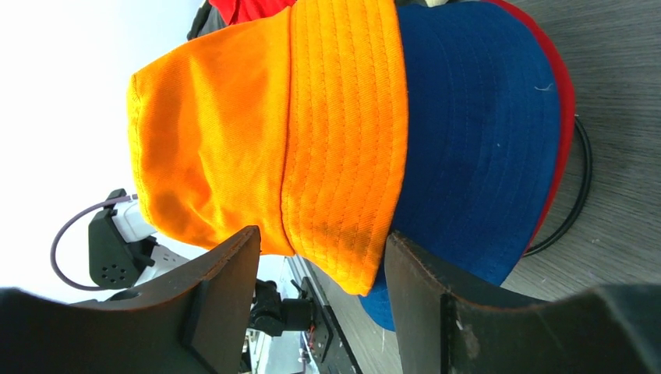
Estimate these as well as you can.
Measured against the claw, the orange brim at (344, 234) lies right.
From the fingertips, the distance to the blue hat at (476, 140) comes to 8 centimetres.
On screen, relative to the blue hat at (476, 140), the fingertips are lower.
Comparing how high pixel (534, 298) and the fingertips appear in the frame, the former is lower.
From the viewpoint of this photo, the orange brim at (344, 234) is 15 centimetres away.
